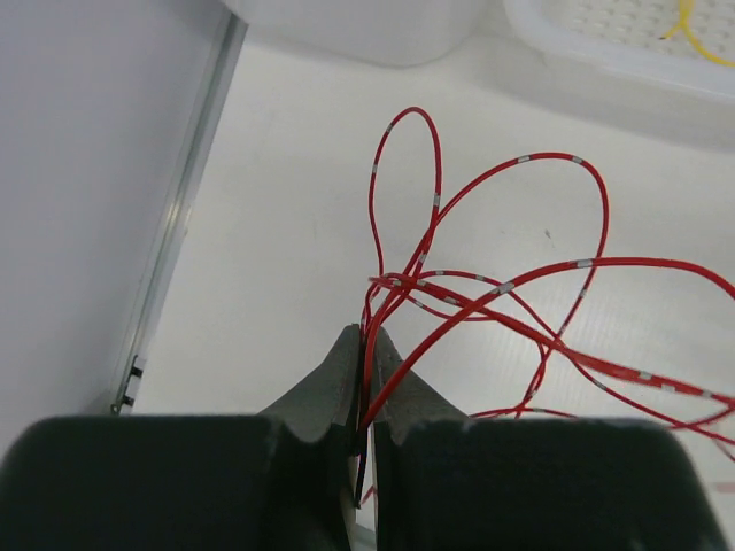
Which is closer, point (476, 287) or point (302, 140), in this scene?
point (476, 287)

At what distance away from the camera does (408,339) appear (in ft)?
1.18

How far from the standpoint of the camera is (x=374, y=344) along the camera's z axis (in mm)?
119

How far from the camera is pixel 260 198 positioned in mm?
392

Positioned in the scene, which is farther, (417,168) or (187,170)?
(187,170)

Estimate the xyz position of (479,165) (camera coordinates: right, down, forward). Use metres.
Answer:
(0.097, -0.094, 0.347)

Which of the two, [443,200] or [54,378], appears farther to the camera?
[54,378]

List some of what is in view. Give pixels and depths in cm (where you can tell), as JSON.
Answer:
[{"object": "red cable", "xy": [494, 287]}, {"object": "metal frame rail", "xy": [179, 229], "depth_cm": 42.6}]

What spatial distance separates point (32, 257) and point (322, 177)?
235 mm

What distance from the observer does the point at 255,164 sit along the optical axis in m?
0.39

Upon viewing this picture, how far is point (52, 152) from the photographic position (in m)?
0.34

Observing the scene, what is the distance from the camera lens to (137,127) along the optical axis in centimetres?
40.2

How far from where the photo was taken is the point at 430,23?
0.28m

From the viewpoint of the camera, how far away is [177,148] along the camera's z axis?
43.1 centimetres

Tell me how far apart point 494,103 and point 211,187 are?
25.1cm

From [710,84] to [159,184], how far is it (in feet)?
1.40

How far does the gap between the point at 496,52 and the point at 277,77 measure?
18.5cm

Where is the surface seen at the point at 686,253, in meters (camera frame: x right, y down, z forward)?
(0.238, -0.024, 0.313)
